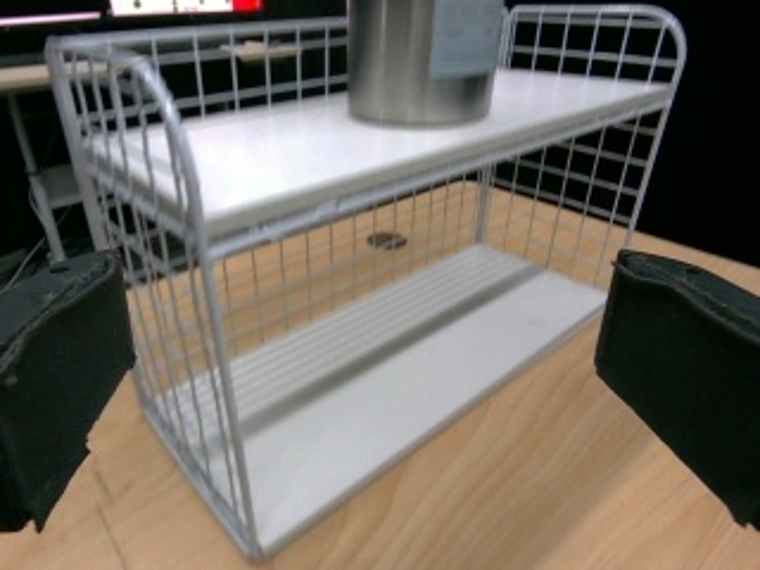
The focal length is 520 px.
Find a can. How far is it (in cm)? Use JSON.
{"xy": [419, 60], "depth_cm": 26.9}
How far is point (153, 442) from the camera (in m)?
0.354
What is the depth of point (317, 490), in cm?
30.1
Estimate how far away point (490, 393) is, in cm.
37.8
